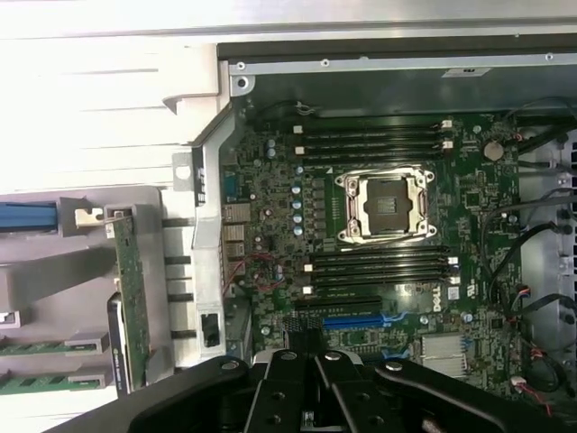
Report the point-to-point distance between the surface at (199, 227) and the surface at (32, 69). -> 0.305 m
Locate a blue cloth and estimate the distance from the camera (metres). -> I can't find the blue cloth in this picture.
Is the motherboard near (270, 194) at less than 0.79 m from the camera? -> Yes
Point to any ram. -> (41, 346)
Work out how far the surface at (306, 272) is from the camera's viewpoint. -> Somewhere near 0.347 m.
